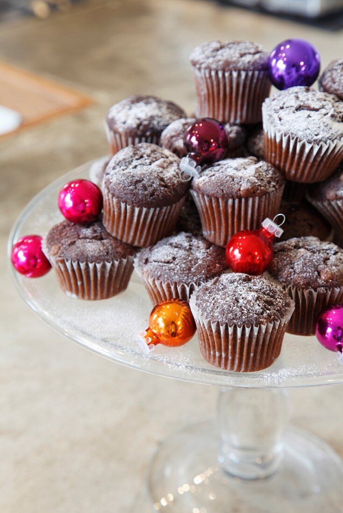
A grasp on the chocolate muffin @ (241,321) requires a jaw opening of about 0.067 m.
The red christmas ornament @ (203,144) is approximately 0.033 m in width.
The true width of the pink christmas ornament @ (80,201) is 0.032 m.
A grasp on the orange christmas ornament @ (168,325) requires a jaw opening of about 0.031 m.
